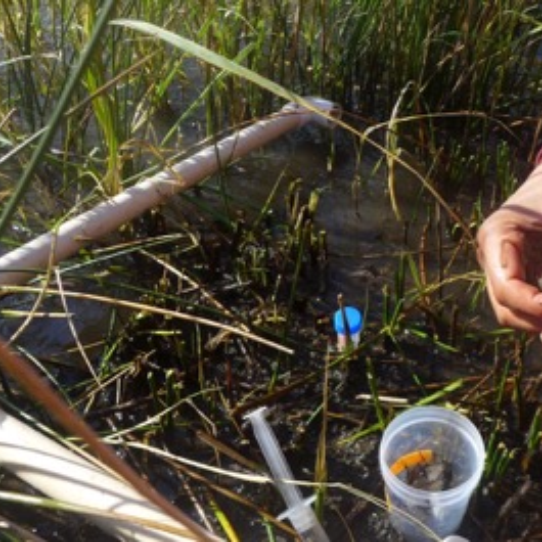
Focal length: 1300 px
The clear plastic cup at column 430, row 471 is approximately 7 cm in width.
